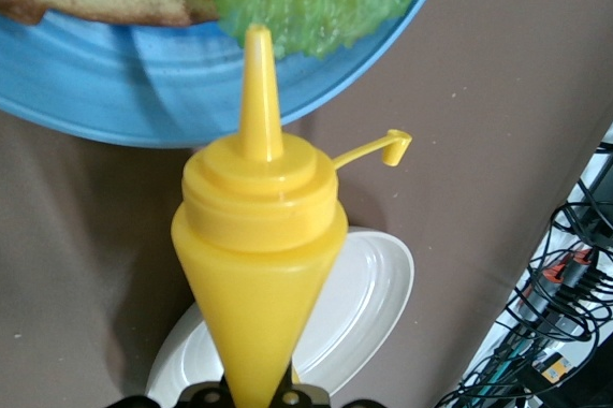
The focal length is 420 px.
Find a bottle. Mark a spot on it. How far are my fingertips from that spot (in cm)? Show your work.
Where the fingertips would meet: pixel (264, 367), depth ~ 16.4 cm
Bottle: pixel (261, 226), depth ~ 9.2 cm
Forward = object depth - fingertip depth = 9.2 - 16.4 = -7.2 cm
Right of the fingertips ~ 0.4 cm
Down from the fingertips ~ -5.8 cm
Total distance = sqrt(forward**2 + right**2 + down**2) = sqrt((-7.2)**2 + 0.4**2 + (-5.8)**2) = 9.3 cm
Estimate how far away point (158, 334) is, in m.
0.223
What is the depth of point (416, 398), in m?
0.623
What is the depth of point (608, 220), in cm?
52.0
